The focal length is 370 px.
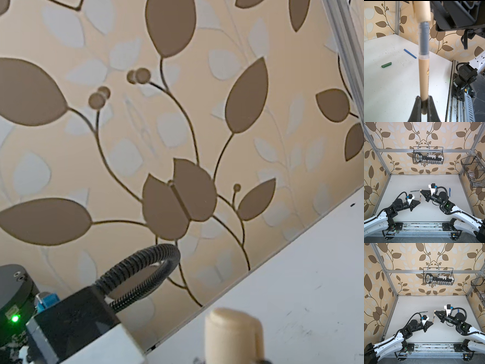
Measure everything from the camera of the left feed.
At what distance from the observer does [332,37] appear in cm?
76.7

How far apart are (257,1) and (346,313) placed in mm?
557

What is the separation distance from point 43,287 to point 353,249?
55.6cm

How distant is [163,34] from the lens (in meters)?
0.674

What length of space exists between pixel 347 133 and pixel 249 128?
258 millimetres

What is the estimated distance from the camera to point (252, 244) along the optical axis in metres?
0.799

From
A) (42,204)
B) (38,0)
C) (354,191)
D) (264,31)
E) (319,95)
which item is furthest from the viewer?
(354,191)

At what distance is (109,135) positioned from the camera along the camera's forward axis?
2.227ft

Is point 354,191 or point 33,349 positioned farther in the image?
point 354,191

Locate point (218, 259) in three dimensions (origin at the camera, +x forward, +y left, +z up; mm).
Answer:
(782, -84, -154)

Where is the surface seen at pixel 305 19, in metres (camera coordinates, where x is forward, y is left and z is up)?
(0.743, -0.264, 0.320)

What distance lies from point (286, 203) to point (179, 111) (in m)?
0.312

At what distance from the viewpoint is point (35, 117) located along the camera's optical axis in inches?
25.36

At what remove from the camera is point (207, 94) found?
28.10 inches

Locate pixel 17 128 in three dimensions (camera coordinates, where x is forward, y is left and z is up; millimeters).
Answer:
(641, 263, 84)

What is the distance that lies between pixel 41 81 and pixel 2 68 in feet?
0.187

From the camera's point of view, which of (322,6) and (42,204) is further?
(322,6)

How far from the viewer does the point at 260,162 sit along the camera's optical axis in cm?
77.0

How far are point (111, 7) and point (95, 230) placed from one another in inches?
14.50

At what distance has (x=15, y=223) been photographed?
66.6 centimetres

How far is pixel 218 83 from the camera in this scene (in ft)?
2.348

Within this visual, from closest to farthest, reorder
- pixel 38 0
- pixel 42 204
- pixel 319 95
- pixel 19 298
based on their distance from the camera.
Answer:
pixel 19 298, pixel 38 0, pixel 42 204, pixel 319 95

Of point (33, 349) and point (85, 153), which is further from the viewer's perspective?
point (85, 153)
